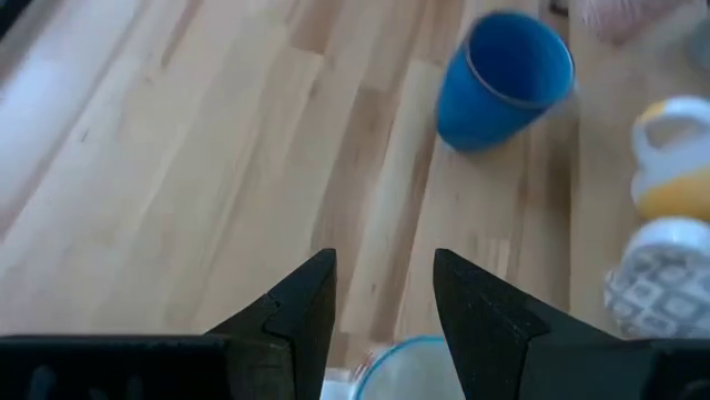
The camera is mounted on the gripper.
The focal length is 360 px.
Would you say the handle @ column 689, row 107 is to the right of my fingertips? Answer yes or no.
=> Yes.
Moving the handle horizontally to reach the blue mug: right or left?
=> Left.
